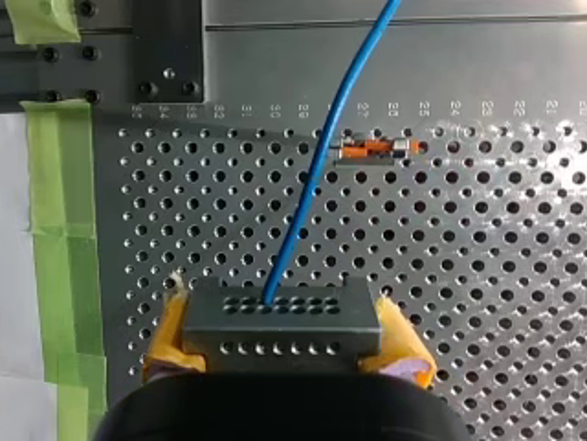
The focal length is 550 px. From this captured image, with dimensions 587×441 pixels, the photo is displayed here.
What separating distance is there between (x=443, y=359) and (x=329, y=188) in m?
0.146

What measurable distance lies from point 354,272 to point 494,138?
12.9cm

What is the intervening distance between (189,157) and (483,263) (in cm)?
21.8

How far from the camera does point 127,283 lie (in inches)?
16.18

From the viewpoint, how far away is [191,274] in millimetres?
405

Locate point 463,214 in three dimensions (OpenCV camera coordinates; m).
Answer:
(0.115, -0.004, 0.380)

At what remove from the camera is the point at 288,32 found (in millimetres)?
376

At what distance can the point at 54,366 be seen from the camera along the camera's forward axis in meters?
0.426

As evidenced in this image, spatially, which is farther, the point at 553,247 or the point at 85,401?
the point at 85,401

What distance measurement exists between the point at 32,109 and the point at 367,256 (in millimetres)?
265

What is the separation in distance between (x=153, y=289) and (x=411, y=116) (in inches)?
8.77

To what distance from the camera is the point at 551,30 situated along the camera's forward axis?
0.360 metres

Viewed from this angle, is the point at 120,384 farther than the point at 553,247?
Yes

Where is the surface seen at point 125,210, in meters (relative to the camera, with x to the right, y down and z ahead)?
(-0.124, -0.007, 0.403)

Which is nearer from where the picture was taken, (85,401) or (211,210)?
(211,210)

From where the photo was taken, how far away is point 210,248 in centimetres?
40.1

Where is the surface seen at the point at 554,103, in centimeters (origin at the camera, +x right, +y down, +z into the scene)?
(16.8, -7.5, 36.6)

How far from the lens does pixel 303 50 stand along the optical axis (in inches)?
14.81

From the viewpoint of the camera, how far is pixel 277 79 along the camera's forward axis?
38.1 cm

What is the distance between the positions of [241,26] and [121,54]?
0.087 m

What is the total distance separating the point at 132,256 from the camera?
407 millimetres
